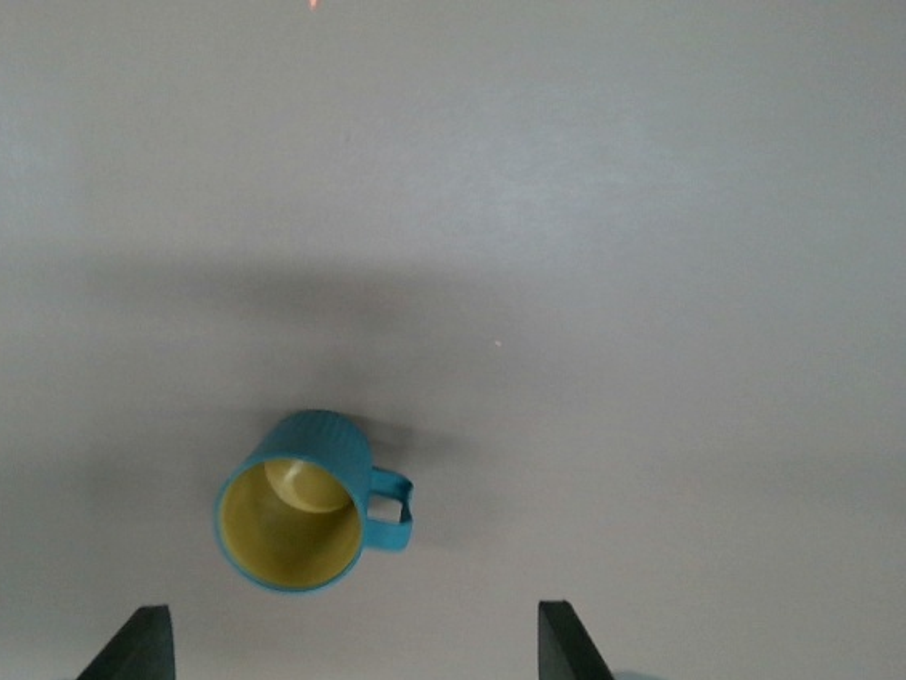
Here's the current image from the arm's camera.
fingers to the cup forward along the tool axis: 236 mm
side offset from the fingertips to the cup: 54 mm left
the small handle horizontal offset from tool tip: 5 mm right
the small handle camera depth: 363 mm
